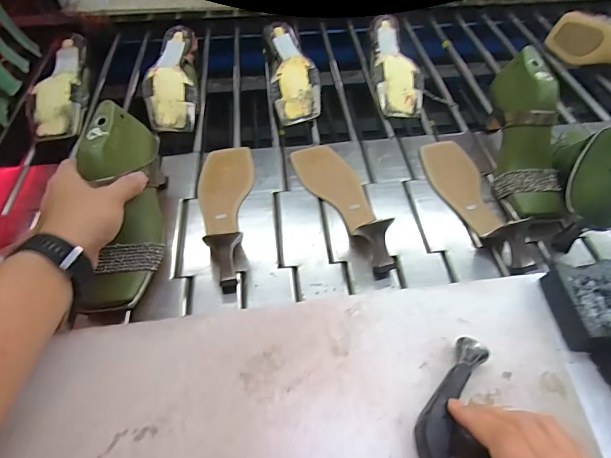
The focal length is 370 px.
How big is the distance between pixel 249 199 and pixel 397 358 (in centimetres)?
29.2

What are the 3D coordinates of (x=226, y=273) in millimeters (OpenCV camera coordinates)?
(-92, 52, 430)

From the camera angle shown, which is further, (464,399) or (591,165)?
(591,165)

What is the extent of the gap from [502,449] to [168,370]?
268mm

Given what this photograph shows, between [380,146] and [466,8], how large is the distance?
56.7cm

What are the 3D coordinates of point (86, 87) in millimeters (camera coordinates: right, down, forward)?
(-357, -232, 606)

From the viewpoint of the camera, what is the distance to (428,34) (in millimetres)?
831

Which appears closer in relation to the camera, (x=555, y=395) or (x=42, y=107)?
(x=555, y=395)

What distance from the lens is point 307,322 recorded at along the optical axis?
0.363 m

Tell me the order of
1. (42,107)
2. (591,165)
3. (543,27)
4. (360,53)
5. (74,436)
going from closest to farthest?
(74,436) < (591,165) < (42,107) < (360,53) < (543,27)

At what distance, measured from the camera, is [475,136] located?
2.032 feet

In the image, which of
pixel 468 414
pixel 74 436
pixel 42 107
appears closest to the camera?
pixel 468 414

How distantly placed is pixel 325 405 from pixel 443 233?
28.3 cm

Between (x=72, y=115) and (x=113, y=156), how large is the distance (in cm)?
24.9

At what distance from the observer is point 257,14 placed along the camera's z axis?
84.8 cm

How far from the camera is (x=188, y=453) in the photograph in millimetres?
299

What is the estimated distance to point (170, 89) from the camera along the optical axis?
59.9cm

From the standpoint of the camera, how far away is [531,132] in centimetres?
49.4

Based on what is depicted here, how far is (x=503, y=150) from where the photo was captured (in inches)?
20.63

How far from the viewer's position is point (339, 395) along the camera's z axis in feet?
1.066

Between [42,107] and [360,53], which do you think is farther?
[360,53]

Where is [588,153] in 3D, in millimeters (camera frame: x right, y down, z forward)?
(340, -91, 447)

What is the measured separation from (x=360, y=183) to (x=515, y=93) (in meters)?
0.245
